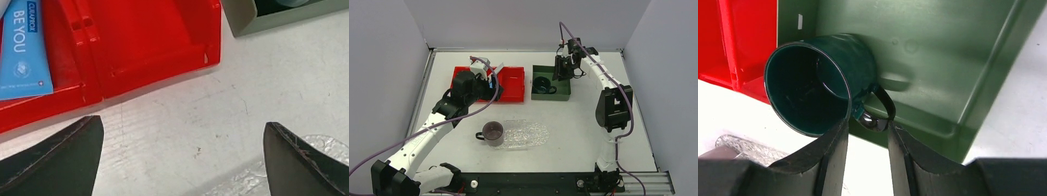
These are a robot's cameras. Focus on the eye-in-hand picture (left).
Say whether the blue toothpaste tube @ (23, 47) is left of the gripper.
yes

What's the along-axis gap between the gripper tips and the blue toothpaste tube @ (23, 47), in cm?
14.6

